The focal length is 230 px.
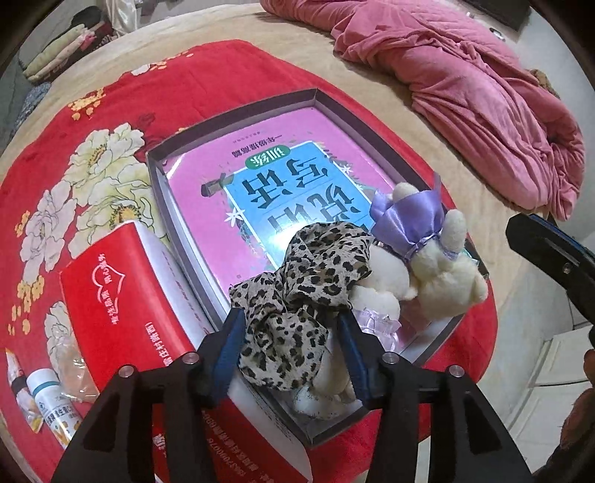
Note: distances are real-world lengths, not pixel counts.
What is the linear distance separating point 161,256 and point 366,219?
17.6cm

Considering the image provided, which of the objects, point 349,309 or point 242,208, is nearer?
point 349,309

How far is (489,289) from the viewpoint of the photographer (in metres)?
0.19

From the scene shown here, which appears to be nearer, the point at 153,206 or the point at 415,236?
the point at 415,236

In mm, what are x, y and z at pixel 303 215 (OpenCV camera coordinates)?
(9, -35, 205)

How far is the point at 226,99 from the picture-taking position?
0.27 m

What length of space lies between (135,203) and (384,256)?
242 millimetres

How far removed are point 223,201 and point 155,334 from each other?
0.14 m

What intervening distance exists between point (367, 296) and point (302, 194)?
0.12 metres

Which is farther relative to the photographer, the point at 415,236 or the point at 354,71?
the point at 354,71

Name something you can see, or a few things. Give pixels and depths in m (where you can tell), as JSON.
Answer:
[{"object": "leopard-print cloth", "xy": [298, 282], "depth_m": 0.120}, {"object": "shallow grey box", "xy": [160, 176], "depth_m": 0.198}, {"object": "small bottle", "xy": [56, 412]}, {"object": "red tissue box", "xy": [123, 297], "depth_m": 0.091}, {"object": "red floral blanket", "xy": [74, 149]}, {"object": "purple ribbon", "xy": [409, 221], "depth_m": 0.136}]

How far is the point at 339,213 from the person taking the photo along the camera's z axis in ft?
0.69

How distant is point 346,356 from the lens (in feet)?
0.31

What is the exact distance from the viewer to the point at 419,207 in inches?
5.14

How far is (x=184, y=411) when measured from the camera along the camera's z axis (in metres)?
0.05

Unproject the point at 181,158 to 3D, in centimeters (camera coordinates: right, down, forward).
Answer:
(-12.2, -10.5, 21.4)

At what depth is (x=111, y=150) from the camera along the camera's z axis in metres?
0.22

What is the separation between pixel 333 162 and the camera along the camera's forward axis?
0.23m
